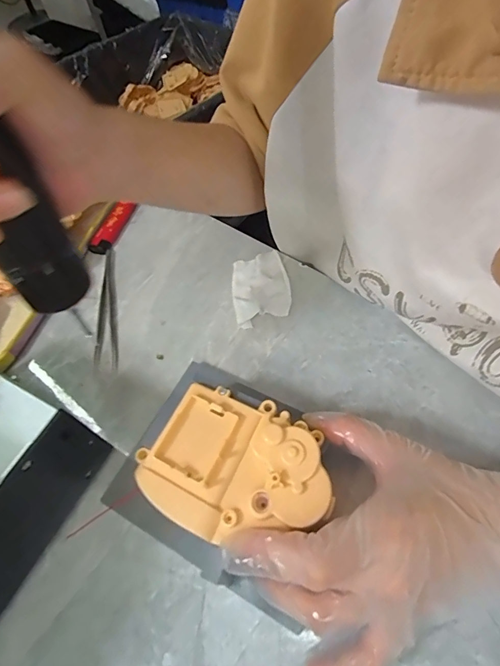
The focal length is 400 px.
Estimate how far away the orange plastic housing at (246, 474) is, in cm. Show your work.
Edges: (135, 480), (331, 480)
Physical span: about 10.4 cm
Span in pixels = 331 - 135 = 196 px
Distance from the camera = focal length * physical span / span in pixels = 400 * 10.4 / 196 = 21.2 cm
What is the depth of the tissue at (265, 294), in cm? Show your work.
Edges: (259, 253), (279, 317)
Physical span: about 5.9 cm
Span in pixels = sqrt((279 - 259)^2 + (317 - 253)^2) = 67 px
Distance from the camera = focal length * physical span / span in pixels = 400 * 5.9 / 67 = 35.2 cm
